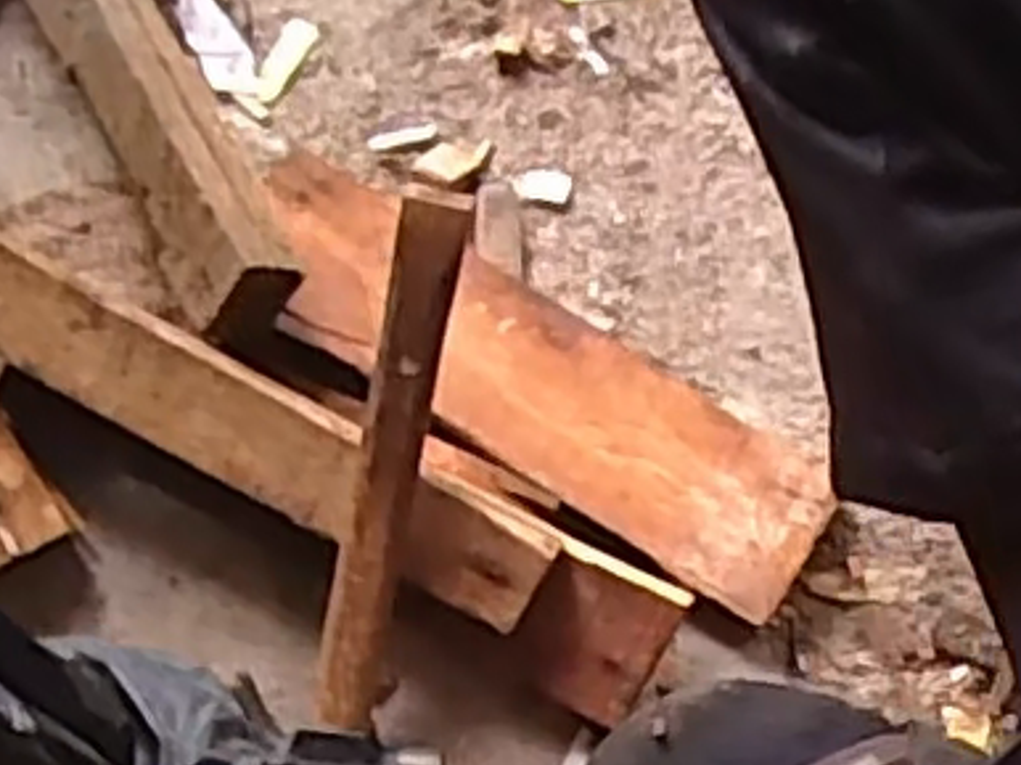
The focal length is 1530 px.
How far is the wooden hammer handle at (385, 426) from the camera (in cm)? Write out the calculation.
Edge pixels: (442, 188), (341, 733)
Real size ≈ 22.3 cm
Size in pixels = √((442 - 341)² + (733 - 188)²) = 554 px
Distance = focal length · real size / size in pixels = 1530 · 22.3 / 554 = 61.6 cm
